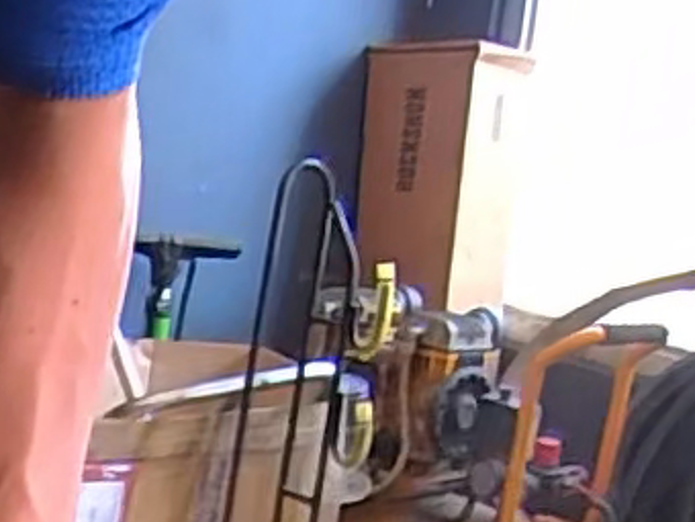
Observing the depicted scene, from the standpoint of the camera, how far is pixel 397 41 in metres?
1.98

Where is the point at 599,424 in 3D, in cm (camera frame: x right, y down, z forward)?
(33.4, 21.6, 162.7)

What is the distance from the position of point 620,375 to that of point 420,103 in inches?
22.06

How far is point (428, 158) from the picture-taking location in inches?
76.05

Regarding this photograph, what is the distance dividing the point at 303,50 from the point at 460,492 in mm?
696

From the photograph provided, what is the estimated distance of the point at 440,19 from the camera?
2053mm

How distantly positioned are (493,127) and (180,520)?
0.86m

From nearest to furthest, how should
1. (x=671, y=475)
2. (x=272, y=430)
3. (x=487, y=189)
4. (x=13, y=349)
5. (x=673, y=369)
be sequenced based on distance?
(x=13, y=349) < (x=272, y=430) < (x=671, y=475) < (x=673, y=369) < (x=487, y=189)

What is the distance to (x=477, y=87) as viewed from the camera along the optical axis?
194.2 centimetres

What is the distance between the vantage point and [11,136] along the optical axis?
443 millimetres

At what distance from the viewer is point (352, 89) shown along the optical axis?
1.97 meters

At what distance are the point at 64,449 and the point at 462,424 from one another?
123.5 centimetres

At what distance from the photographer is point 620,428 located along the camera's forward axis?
162.6 cm

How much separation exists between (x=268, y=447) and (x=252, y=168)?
1.871 feet

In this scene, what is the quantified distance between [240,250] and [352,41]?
16.01 inches

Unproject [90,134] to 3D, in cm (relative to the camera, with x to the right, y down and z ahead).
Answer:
(-9.3, -4.6, 44.8)

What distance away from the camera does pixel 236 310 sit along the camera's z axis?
1720 millimetres

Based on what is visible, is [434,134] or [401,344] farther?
[434,134]

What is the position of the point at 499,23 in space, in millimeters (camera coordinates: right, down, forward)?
(249, -386, 2040)

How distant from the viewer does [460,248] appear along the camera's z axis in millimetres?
1902

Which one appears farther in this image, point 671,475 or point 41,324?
point 671,475

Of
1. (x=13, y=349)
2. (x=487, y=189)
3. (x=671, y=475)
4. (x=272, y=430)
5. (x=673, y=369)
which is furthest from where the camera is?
(x=487, y=189)

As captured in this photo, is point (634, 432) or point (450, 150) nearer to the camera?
point (634, 432)
